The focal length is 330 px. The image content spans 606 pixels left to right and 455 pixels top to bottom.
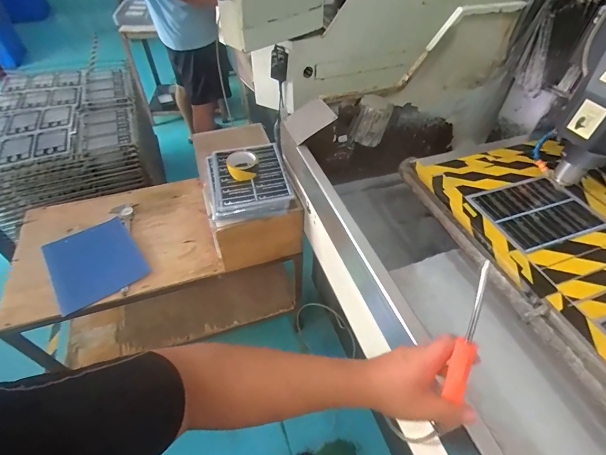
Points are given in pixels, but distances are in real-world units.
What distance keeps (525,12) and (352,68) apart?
730mm

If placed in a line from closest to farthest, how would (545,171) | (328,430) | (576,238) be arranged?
(576,238) → (545,171) → (328,430)

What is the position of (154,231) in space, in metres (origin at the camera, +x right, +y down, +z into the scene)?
(-0.515, 0.014, 1.145)

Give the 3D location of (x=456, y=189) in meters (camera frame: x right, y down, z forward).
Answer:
(0.400, -0.099, 0.862)

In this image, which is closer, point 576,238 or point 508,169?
point 576,238

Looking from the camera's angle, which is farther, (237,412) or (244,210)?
(244,210)

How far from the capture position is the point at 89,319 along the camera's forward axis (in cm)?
121.4

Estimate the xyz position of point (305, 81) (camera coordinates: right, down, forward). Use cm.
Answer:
(1.1, -67.1, 151.5)

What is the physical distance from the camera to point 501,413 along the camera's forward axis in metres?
0.622

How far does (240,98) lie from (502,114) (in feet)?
6.148

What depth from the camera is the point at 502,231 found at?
770 millimetres

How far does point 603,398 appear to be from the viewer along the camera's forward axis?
1.815ft

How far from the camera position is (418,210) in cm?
116.8

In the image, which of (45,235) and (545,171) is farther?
(45,235)

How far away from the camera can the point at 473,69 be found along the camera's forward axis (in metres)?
1.063

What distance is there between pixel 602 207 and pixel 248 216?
0.900 metres

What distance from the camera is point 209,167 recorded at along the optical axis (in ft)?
3.269

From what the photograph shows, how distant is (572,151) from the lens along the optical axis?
2.547ft

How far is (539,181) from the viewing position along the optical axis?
898mm

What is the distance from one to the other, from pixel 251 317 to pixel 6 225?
105.4 cm

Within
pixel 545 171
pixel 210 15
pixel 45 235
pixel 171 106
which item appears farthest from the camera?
pixel 171 106

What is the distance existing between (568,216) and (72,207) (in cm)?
149.2

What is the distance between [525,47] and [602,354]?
84.7 cm
